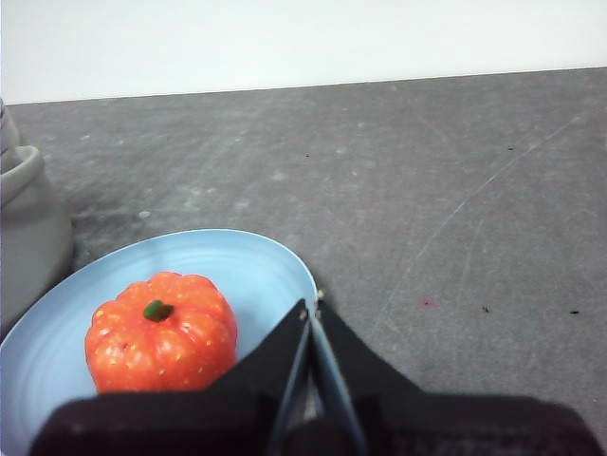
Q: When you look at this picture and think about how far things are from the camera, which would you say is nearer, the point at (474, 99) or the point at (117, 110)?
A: point at (474, 99)
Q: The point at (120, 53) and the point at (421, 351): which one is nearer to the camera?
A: point at (421, 351)
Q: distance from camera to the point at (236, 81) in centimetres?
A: 77.6
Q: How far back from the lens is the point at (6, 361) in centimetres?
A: 26.3
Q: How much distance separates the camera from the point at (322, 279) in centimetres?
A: 32.2
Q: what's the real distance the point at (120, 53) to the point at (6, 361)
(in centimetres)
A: 67.8
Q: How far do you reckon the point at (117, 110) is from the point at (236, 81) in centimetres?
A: 21.6
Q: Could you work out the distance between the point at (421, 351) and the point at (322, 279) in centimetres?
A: 9.3
